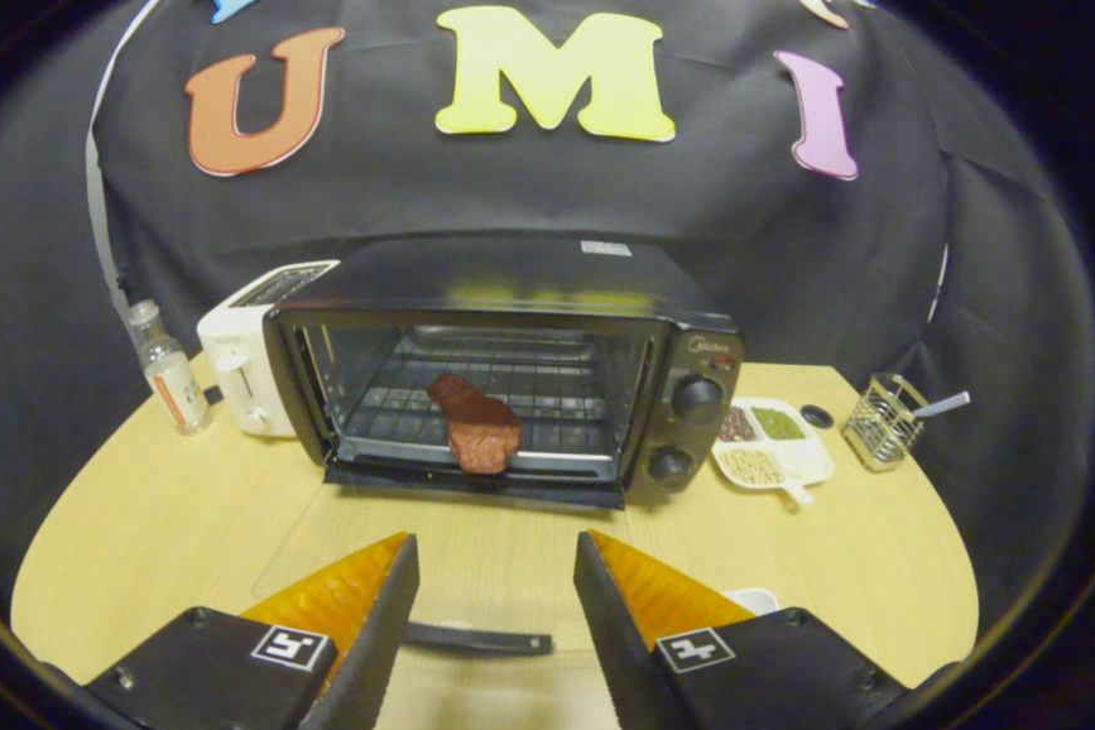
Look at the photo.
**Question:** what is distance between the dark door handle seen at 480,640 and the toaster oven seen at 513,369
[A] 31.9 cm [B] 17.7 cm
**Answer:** A

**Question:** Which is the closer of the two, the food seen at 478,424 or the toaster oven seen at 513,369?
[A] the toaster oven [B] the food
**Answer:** B

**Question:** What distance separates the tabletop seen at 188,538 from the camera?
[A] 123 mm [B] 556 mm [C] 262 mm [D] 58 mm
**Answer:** C

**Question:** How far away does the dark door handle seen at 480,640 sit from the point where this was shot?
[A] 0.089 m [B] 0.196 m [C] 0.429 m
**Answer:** B

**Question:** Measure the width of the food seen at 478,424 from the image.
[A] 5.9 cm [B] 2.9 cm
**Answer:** A

